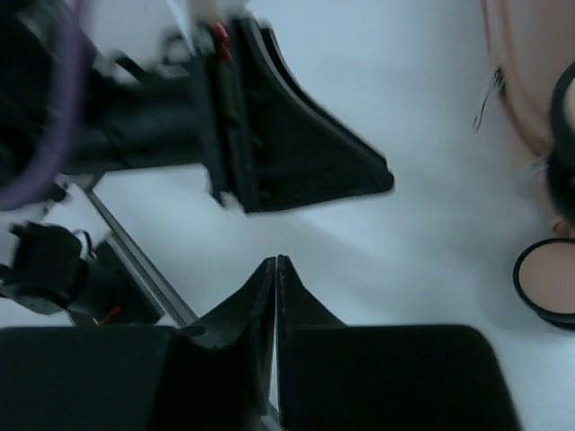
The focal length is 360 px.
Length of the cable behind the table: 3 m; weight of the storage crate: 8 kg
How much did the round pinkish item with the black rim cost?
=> I can't tell its price from the photo.
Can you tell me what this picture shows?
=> It shows a pale tabletop with dark gripper fingers at the bottom, another black robotic gripper reaching in from the upper left, and some pinkish items, including a round one with a black rim, on the right.
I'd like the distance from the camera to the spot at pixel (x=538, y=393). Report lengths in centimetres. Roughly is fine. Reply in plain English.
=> That's 24 cm.
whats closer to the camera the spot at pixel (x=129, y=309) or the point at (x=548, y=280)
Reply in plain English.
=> The point at (x=548, y=280) is in front.
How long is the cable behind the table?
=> 3 m
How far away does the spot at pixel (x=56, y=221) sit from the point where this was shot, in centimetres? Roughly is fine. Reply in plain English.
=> Roughly 66 cm.
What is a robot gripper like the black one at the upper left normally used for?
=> Grasping and moving objects.
